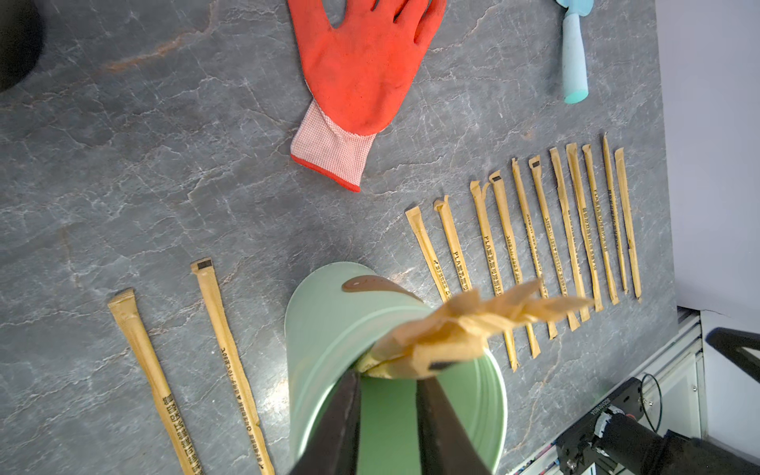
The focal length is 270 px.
the glove left-right offset relative to the gripper: 19 millimeters left
the glove depth along approach from fingertips: 222 millimeters
fingers-to-glove vertical offset, gripper frame: 112 millimeters up
